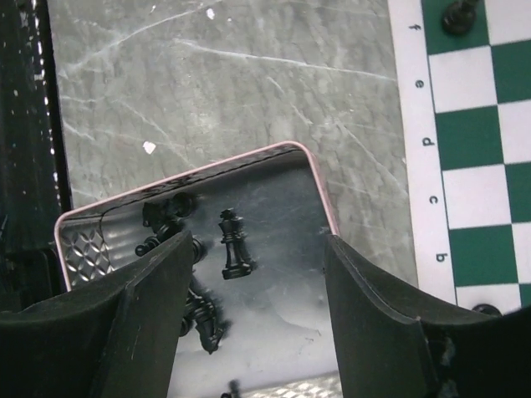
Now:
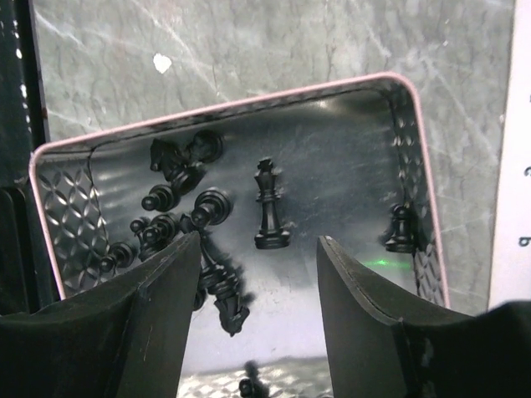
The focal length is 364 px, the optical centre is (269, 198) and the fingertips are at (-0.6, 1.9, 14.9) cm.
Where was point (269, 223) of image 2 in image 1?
[232, 258]
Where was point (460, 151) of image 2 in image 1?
[376, 189]
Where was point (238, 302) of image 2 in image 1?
[214, 325]
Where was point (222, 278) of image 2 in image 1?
[199, 305]
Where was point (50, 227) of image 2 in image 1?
[69, 273]
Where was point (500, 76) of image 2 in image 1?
[397, 129]
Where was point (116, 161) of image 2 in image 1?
[120, 223]
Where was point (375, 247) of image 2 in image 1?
[318, 273]
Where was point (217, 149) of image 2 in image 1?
[189, 206]
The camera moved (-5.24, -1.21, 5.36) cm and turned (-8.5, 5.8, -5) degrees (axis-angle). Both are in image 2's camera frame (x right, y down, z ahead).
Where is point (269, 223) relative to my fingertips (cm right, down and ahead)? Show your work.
In image 1: (232, 258)
Lens distortion: small
Without the rotation = (232, 258) rotated by (8.5, -5.8, 5) degrees = (192, 199)
Shift in x = 192 - 269 = -77 px
Pixels from centre = 192 - 269 = -77 px
Depth = (focal length * move right - pixels from centre * move ahead) / shift = (364 * (-5.24) - (-77) * 5.36) / (-77) = (-1907.36 - (-412.72)) / (-77) = -1494.64 / (-77) = 19.4 cm
Right of the camera = (x - centre x) * depth / focal length = (269 - 269) * 19.4 / 364 = 0.0 cm
Down from the camera = (y - centre y) * depth / focal length = (223 - 198) * 19.4 / 364 = 1.3 cm
From the fingertips = (right, down, depth) - fingertips = (0.0, 1.3, 19.4) - (-0.6, 1.9, 14.9) = (0.6, -0.6, 4.5) cm
If I closed now, would that point be between the fingertips? no
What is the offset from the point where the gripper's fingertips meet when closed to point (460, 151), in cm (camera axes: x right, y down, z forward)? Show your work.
In image 1: (376, 189)
Lens distortion: small
Without the rotation = (376, 189) rotated by (8.5, -5.8, 5) degrees = (341, 143)
Shift in x = 341 - 460 = -119 px
Pixels from centre = 341 - 269 = 72 px
Depth = (focal length * move right - pixels from centre * move ahead) / shift = (364 * (-5.24) - 72 * 5.36) / (-119) = (-1907.36 - 385.92) / (-119) = -2293.28 / (-119) = 19.3 cm
Right of the camera = (x - centre x) * depth / focal length = (460 - 269) * 19.3 / 364 = 10.1 cm
Down from the camera = (y - centre y) * depth / focal length = (151 - 198) * 19.3 / 364 = -2.5 cm
From the fingertips = (right, down, depth) - fingertips = (10.1, -2.5, 19.3) - (-0.6, 1.9, 14.9) = (10.7, -4.4, 4.4) cm
If I closed now, would that point be between the fingertips? no
